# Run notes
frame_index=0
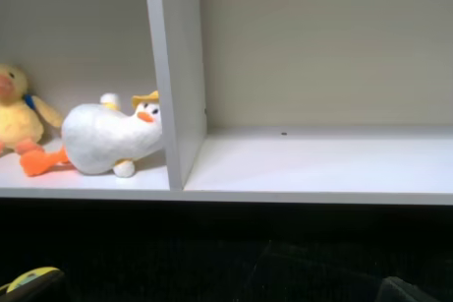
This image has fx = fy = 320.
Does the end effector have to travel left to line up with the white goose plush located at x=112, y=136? yes
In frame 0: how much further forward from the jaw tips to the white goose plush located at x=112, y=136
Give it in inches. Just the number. 9.2
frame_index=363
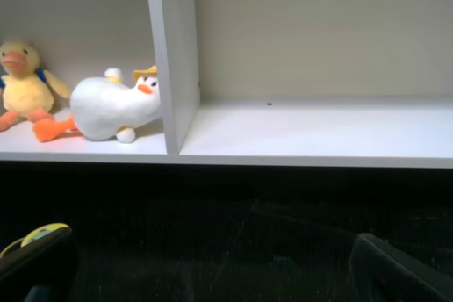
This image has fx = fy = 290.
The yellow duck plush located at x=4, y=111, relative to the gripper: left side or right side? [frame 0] left
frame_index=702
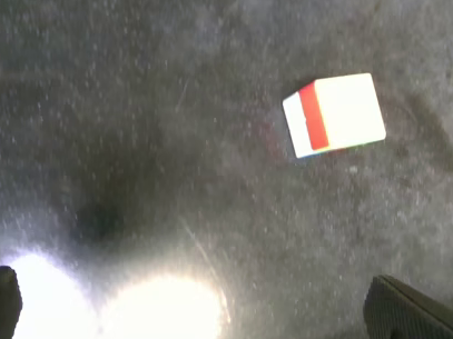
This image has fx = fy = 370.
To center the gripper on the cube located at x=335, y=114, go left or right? right
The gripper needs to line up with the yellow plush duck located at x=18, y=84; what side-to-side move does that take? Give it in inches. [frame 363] left 10.9
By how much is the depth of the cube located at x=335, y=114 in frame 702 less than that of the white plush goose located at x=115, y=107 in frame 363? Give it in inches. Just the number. 2.2
